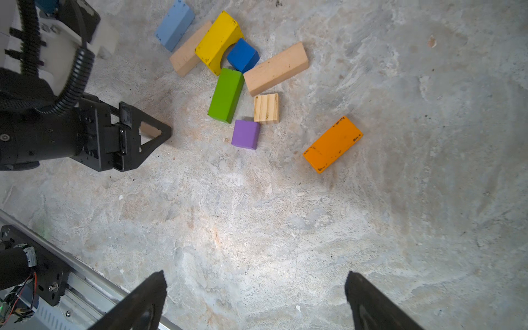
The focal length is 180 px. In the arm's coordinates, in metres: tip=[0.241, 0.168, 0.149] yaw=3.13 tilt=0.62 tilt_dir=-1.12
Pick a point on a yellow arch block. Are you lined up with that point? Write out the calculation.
Yellow arch block: pixel (224, 33)
Spot straight below the gripper: (286, 231)
Error right in the image ≈ -0.067 m
Error up in the image ≈ 0.225 m
Image right, in the arm's axes = (cos(yaw), sin(yaw)) = (cos(3.13), sin(3.13)) = (-1.000, 0.012)
Image up, in the arm's axes = (-sin(yaw), cos(yaw)) = (-0.012, -1.000)
Move = error right × image right + error up × image up = -0.067 × (-1.000, 0.012) + 0.225 × (-0.012, -1.000) = (0.064, -0.226) m
New position = tip + move = (0.241, 0.168) + (0.064, -0.226) = (0.305, -0.058) m
Distance to move = √(0.064² + (-0.226)²) = 0.235 m
Lined up (within 0.02 m)? 0.235 ≥ 0.02, so no
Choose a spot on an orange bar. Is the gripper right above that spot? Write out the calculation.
Orange bar: pixel (343, 134)
Spot straight below the gripper: (286, 231)
Error right in the image ≈ 0.065 m
Error up in the image ≈ 0.102 m
Image right, in the arm's axes = (cos(yaw), sin(yaw)) = (cos(3.13), sin(3.13)) = (-1.000, 0.012)
Image up, in the arm's axes = (-sin(yaw), cos(yaw)) = (-0.012, -1.000)
Move = error right × image right + error up × image up = 0.065 × (-1.000, 0.012) + 0.102 × (-0.012, -1.000) = (-0.066, -0.101) m
New position = tip + move = (0.241, 0.168) + (-0.066, -0.101) = (0.175, 0.067) m
Distance to move = √((-0.066)² + (-0.101)²) = 0.121 m
Lined up (within 0.02 m)? 0.121 ≥ 0.02, so no
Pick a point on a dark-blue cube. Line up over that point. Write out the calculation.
Dark-blue cube: pixel (242, 56)
Spot straight below the gripper: (286, 231)
Error right in the image ≈ -0.047 m
Error up in the image ≈ 0.202 m
Image right, in the arm's axes = (cos(yaw), sin(yaw)) = (cos(3.13), sin(3.13)) = (-1.000, 0.012)
Image up, in the arm's axes = (-sin(yaw), cos(yaw)) = (-0.012, -1.000)
Move = error right × image right + error up × image up = -0.047 × (-1.000, 0.012) + 0.202 × (-0.012, -1.000) = (0.045, -0.203) m
New position = tip + move = (0.241, 0.168) + (0.045, -0.203) = (0.286, -0.035) m
Distance to move = √(0.045² + (-0.203)²) = 0.208 m
Already lined up (within 0.02 m)? 0.208 ≥ 0.02, so no
